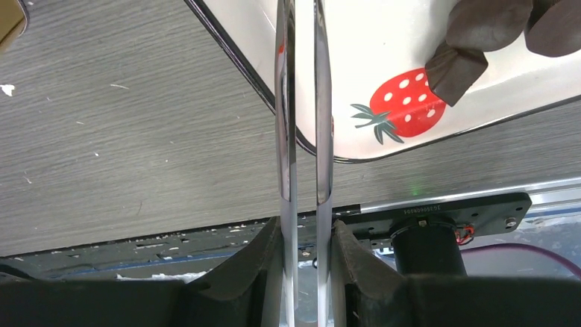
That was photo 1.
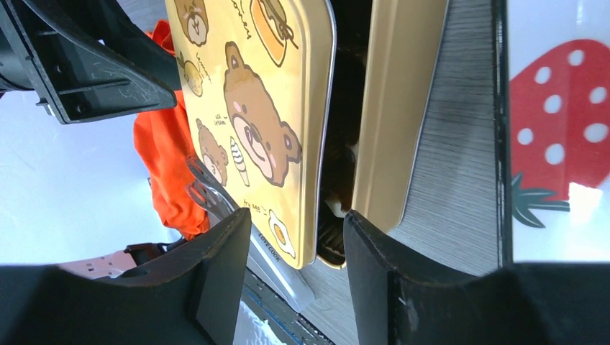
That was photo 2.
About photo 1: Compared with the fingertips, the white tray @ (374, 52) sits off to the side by 3.6 centimeters right.
